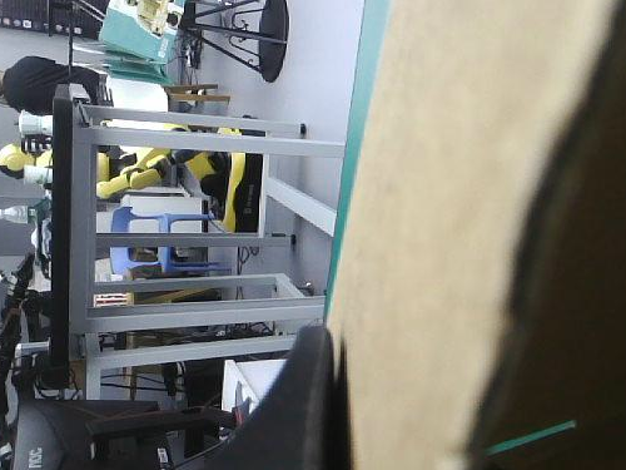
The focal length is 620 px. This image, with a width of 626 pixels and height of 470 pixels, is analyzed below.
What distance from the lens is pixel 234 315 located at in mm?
1983

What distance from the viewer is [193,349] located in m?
1.99

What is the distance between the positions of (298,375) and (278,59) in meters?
3.07

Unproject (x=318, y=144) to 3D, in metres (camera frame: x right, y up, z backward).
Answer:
(0.018, 0.287, -1.953)

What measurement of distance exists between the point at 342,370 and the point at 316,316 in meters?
2.11

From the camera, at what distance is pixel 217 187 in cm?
340.4

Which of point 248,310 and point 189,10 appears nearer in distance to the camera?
point 248,310

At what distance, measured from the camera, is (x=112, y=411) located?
1.67 m

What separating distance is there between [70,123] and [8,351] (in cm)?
71.2

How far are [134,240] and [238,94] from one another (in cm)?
130.9

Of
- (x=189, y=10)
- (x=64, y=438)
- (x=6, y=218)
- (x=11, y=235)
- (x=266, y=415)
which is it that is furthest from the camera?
(x=11, y=235)

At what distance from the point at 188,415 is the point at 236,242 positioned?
1.42m

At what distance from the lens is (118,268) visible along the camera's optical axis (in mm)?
3623

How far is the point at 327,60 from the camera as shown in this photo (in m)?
2.49

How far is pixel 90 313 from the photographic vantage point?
6.024ft

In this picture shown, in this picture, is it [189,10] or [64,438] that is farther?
[189,10]

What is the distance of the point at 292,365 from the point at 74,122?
5.624ft

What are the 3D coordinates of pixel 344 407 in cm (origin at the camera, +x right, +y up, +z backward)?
(0.5, -2.7, -9.7)

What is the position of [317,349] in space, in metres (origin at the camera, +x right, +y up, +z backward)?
(0.001, -0.019, -0.105)

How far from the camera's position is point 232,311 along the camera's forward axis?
1980mm

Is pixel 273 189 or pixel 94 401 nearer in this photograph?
pixel 94 401

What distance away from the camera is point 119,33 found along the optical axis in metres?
2.88

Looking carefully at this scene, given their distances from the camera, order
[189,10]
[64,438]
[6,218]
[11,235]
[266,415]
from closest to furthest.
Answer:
[266,415], [64,438], [6,218], [189,10], [11,235]
